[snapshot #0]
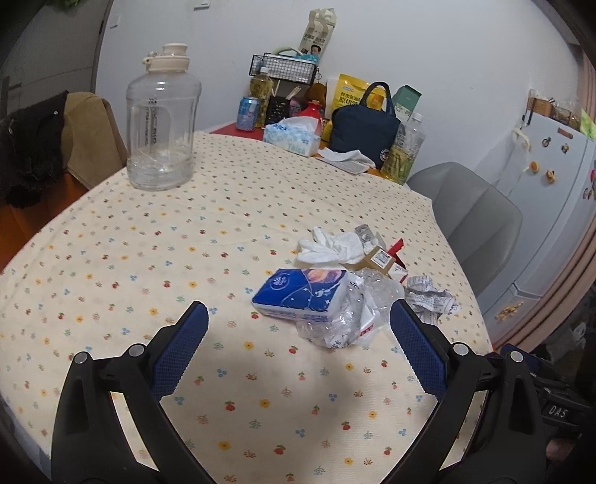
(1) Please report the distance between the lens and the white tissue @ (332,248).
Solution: 26.2 cm.
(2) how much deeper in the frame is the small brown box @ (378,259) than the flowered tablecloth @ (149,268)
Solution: 6.4 cm.
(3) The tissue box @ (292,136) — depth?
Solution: 54.6 cm.
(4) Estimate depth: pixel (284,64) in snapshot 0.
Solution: 69.5 cm.
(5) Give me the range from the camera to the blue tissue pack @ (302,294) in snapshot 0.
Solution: 17.9 cm.
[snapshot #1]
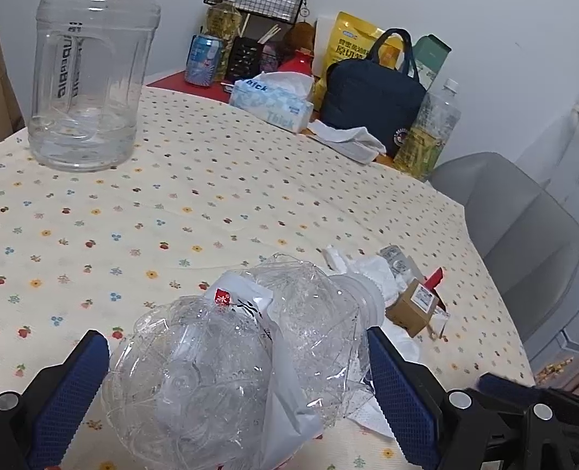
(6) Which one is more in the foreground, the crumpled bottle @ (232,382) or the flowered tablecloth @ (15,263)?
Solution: The crumpled bottle.
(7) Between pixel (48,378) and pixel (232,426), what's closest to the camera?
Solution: Pixel (48,378).
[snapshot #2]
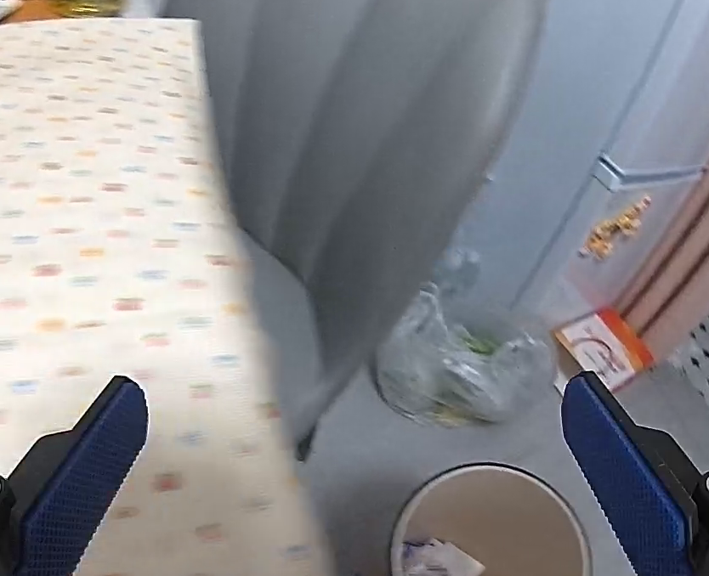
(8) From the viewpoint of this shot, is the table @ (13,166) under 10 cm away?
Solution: No.
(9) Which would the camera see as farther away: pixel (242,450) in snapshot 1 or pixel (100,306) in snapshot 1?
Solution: Pixel (100,306) in snapshot 1.
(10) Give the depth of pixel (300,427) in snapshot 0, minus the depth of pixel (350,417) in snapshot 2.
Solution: -93.3 cm.
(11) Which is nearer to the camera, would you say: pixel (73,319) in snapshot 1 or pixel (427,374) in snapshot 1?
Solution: Pixel (427,374) in snapshot 1.
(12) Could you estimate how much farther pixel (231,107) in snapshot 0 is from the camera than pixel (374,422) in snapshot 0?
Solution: 78.5 cm.
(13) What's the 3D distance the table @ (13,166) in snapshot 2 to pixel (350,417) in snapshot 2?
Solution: 88.7 cm.
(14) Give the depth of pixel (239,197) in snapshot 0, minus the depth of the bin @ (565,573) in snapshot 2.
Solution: -18.7 cm.
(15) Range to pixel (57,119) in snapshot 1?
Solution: 23.7 cm.
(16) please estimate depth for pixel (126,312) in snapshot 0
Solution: 15.2 cm.
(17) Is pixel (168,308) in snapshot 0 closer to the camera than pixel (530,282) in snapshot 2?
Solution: Yes.
